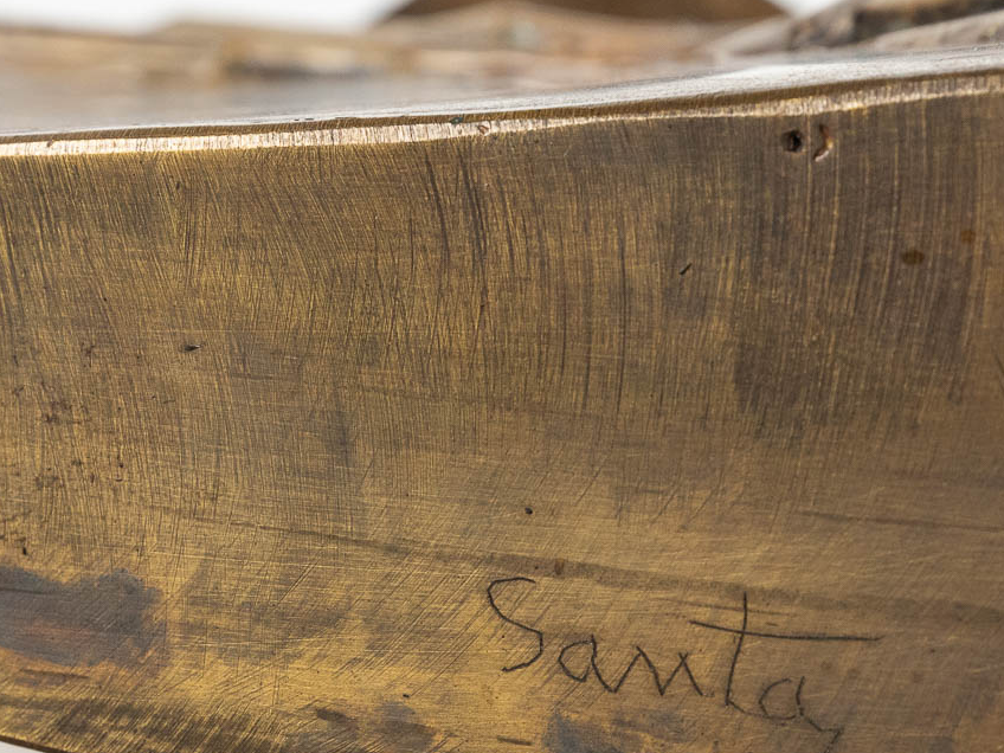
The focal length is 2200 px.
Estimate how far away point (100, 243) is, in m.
0.243
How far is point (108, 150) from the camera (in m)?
0.240
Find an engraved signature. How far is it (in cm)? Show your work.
Position in the image: (669, 674)
Edge pixels: (494, 612), (843, 728)
Size in pixels = sqrt((843 - 494)^2 + (728 - 612)^2) = 368 px
Actual size: about 4.0 cm
Depth = focal length * actual size / size in pixels = 2200 * 4.0 / 368 = 23.9 cm
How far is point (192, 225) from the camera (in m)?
0.240
